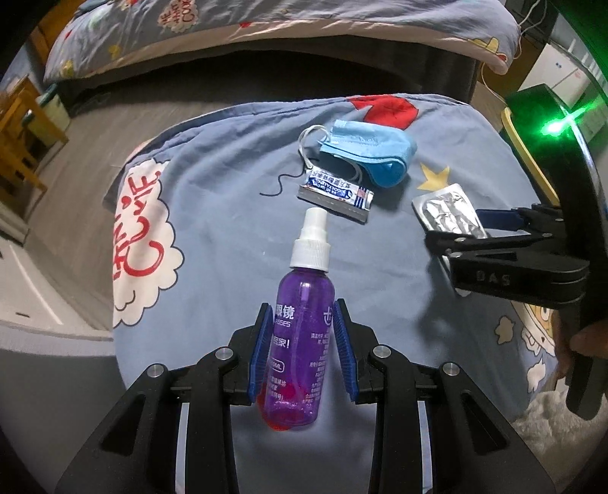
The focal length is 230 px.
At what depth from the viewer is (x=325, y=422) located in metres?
0.124

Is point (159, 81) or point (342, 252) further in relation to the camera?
point (159, 81)

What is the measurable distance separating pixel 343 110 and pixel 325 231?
151mm

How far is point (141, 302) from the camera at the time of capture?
141 mm

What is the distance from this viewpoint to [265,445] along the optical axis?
0.115m

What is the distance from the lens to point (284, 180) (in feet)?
0.613

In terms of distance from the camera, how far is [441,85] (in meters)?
0.373

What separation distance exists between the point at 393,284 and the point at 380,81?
2.532 ft

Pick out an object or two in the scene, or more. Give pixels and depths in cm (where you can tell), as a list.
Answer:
- bed [265, 34]
- blue cartoon-print cloth [228, 212]: 17.2 cm
- purple spray bottle [304, 338]: 10.7 cm
- packet [448, 212]: 17.8 cm
- loose dark thread [281, 186]
- small blue-and-white wrapper [334, 190]: 17.7 cm

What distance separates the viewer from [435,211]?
0.592 ft

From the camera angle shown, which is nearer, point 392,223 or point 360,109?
point 392,223

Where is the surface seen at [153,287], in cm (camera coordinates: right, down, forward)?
(-11.1, 2.7, 14.6)

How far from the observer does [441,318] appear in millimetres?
155

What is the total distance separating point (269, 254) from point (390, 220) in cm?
10.1

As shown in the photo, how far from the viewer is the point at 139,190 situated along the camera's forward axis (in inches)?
6.78

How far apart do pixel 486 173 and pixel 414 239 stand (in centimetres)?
15.7

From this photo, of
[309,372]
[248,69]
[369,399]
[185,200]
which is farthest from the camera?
[248,69]

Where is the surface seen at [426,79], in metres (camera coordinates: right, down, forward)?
(0.290, -0.404, 0.383)
